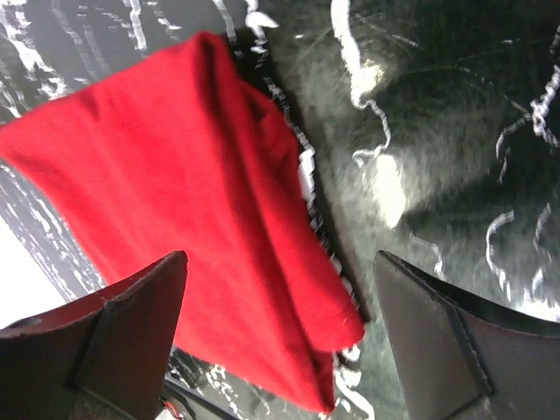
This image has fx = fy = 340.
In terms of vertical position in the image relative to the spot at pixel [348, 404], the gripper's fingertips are further up.
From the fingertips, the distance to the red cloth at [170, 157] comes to 84 millimetres.
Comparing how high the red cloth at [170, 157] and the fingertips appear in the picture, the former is higher.
